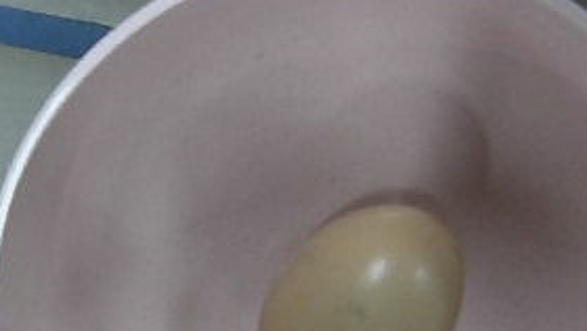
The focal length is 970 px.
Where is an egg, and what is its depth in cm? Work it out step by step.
Location: (359, 315)
Endpoints: (263, 310), (458, 310)
Span in the image = 458 - 263 = 195 px
Actual span: about 4.6 cm
Distance = focal length * actual span / span in the image = 970 * 4.6 / 195 = 22.9 cm
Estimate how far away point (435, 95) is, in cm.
23.4
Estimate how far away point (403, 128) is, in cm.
24.4
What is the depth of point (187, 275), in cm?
25.4
